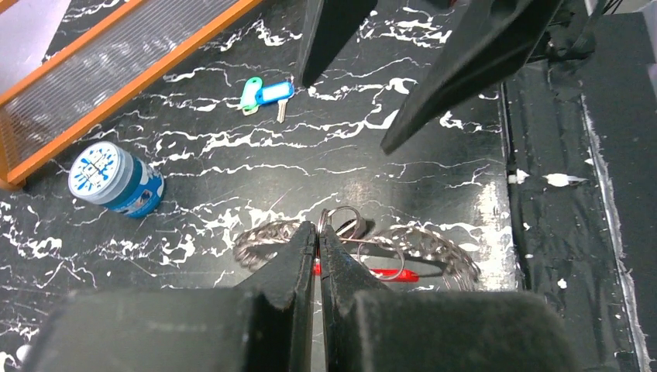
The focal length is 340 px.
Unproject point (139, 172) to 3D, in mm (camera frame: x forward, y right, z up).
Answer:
(358, -197, 18)

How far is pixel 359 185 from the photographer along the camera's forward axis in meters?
0.336

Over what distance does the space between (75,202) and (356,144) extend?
14.42 inches

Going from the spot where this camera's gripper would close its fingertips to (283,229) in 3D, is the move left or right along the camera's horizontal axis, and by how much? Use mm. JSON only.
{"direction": "left", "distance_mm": 36}

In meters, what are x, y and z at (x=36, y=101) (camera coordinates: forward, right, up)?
(0.497, -0.431, 0.133)

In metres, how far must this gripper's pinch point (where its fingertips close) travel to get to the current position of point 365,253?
0.173

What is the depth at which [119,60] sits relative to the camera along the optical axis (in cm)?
49.5

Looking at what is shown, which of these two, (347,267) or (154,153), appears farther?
(154,153)

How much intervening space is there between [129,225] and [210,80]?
0.208 meters

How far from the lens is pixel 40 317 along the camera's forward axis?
37.4cm

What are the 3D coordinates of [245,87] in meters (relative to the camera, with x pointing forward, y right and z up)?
(0.418, -0.095, 0.126)

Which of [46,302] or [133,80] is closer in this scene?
[46,302]

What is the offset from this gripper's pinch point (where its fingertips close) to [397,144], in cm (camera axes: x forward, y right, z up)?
(1.5, 3.9, 4.0)

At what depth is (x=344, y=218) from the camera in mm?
326

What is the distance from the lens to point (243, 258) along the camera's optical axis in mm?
334

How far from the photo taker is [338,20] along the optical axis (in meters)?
0.169

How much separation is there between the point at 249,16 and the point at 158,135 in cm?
21.0

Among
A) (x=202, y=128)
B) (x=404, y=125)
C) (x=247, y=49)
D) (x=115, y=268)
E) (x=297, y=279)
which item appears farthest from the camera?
(x=247, y=49)

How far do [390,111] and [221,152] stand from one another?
0.199m

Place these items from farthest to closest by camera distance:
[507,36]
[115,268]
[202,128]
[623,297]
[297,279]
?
[202,128] → [115,268] → [623,297] → [507,36] → [297,279]

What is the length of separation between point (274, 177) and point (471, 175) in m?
0.198

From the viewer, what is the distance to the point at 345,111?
0.372 metres

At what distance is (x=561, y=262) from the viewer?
26.9 cm

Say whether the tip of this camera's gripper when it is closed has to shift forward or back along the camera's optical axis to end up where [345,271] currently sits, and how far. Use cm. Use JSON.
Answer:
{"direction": "back", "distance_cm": 6.0}

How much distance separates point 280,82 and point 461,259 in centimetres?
28.6

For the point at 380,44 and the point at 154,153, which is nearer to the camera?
the point at 380,44

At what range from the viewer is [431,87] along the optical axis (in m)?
0.140
